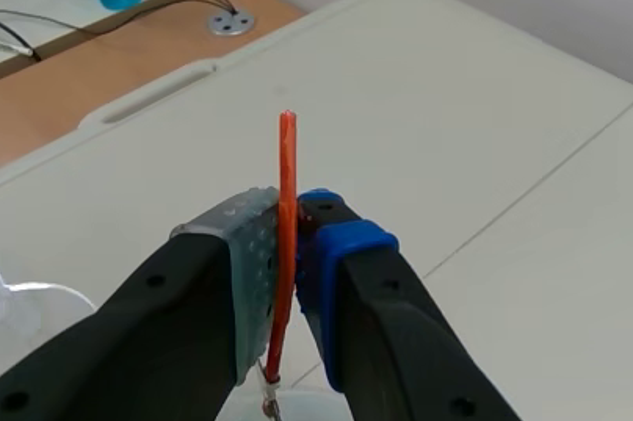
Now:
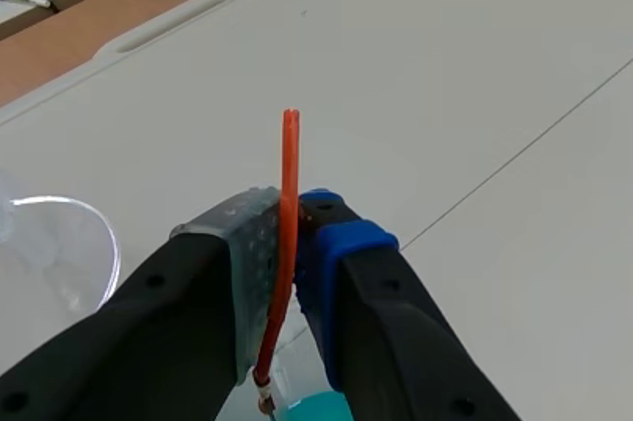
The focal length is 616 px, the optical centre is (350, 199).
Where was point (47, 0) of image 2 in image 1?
[30, 49]
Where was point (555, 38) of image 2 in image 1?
[511, 125]
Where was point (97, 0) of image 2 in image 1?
[80, 51]
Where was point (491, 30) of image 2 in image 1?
[453, 115]
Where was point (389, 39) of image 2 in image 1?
[359, 120]
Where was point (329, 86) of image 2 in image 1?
[303, 165]
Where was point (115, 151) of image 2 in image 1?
[99, 221]
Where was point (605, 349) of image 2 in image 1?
out of view
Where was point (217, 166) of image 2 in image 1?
hidden
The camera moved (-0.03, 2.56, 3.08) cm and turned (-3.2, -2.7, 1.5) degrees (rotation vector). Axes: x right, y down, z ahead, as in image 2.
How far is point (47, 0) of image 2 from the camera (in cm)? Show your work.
In image 1: (30, 49)
Lens distortion: small
Without the rotation = (30, 49) rotated by (3.2, 2.7, -1.5) degrees = (57, 24)
Parallax in y = 24 − 0 = 24 px
Pixels from centre = 24 − 199 = -175 px
Depth = (focal length × move down − pixels from centre × move ahead) / parallax = (616 × 2.56 − (-175) × 3.08) / 24 = (1576.96 − (-539)) / 24 = 2115.96 / 24 = 88.2 cm
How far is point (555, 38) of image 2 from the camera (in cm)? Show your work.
In image 1: (511, 125)
Lens distortion: small
Without the rotation = (511, 125) rotated by (3.2, 2.7, -1.5) degrees = (541, 84)
Parallax in y = 84 − 38 = 46 px
Pixels from centre = 84 − 199 = -115 px
Depth = (focal length × move down − pixels from centre × move ahead) / parallax = (616 × 2.56 − (-115) × 3.08) / 46 = (1576.96 − (-354.2)) / 46 = 1931.16 / 46 = 42.0 cm
